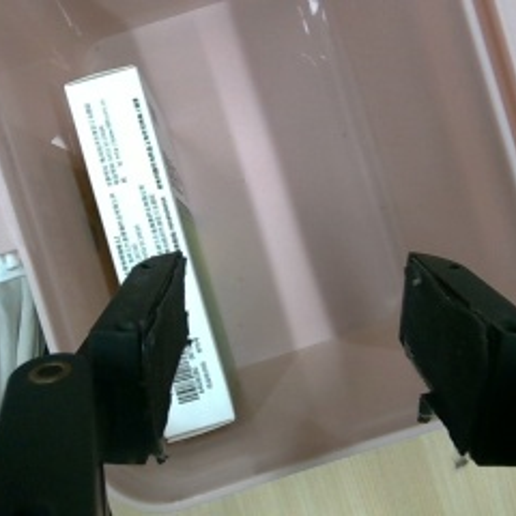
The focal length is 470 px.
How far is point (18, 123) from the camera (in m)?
0.161
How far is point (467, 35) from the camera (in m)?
0.144
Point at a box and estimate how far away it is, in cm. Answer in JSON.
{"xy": [456, 130], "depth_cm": 16.6}
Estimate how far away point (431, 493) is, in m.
0.278
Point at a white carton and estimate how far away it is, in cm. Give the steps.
Position in the image: (127, 166)
Edge pixels: (115, 263), (185, 243)
Apparent span = sqrt((185 - 115)^2 + (263 - 243)^2) = 73 px
Real span ≈ 2.8 cm
Depth = focal length * real span / apparent span = 470 * 2.8 / 73 = 18.0 cm
